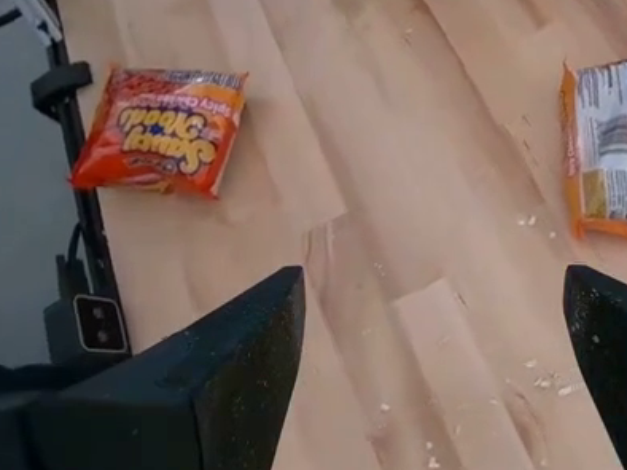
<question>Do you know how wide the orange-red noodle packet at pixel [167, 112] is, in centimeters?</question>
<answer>12.1 cm</answer>
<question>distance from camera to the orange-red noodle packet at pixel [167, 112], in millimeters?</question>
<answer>414 mm</answer>
